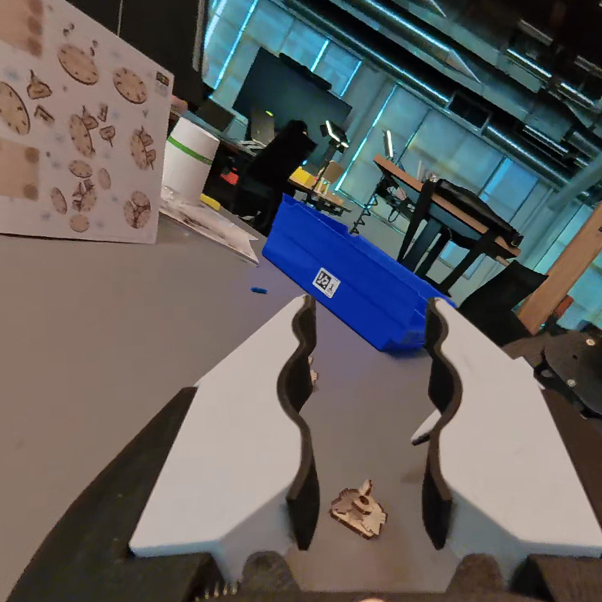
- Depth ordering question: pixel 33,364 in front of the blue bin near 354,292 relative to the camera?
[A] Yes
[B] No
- [A] Yes
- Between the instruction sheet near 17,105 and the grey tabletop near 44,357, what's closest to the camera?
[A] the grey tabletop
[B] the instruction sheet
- [A] the grey tabletop
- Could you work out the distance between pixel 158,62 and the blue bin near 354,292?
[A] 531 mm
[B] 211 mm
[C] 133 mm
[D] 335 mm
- [D] 335 mm
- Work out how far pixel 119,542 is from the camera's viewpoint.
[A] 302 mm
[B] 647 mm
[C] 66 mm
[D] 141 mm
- [C] 66 mm
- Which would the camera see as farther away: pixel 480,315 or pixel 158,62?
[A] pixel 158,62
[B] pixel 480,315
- [B] pixel 480,315
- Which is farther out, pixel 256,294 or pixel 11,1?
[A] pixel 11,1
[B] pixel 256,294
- [B] pixel 256,294
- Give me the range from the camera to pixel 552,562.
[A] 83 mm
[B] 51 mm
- [B] 51 mm
